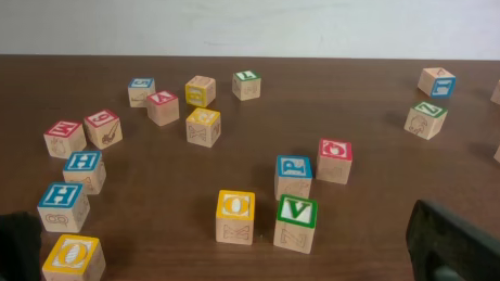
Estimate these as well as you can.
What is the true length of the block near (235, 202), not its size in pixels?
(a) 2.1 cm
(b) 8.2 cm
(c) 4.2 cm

c

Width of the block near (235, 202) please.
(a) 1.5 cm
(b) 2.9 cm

b

